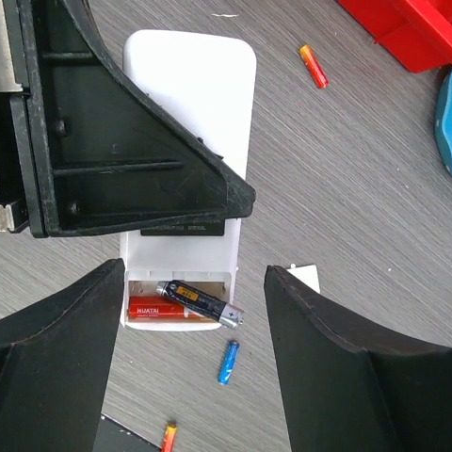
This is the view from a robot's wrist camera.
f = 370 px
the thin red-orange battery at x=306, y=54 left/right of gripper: Right.
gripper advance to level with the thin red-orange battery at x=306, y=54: 26.6 cm.
